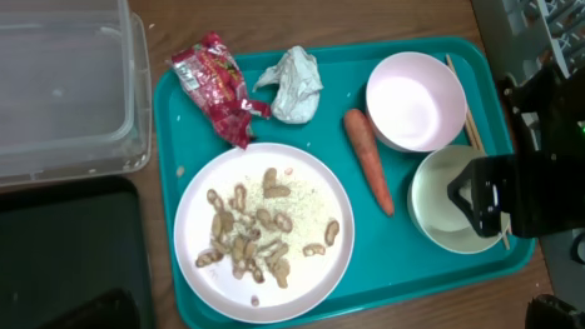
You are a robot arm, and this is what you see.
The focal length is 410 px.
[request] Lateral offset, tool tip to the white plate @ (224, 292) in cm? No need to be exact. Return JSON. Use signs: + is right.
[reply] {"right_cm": -11}
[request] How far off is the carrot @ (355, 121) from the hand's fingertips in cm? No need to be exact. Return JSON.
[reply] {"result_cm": 38}
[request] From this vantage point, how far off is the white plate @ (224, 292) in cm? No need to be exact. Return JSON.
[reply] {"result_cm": 42}
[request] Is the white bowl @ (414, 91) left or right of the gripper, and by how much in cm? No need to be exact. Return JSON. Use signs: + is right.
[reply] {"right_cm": 10}
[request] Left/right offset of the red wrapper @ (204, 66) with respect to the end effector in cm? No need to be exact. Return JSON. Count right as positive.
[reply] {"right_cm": -14}
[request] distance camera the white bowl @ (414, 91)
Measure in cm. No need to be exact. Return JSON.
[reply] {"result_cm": 50}
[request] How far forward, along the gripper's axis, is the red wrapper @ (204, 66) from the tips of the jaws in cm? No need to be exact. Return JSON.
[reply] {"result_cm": 37}
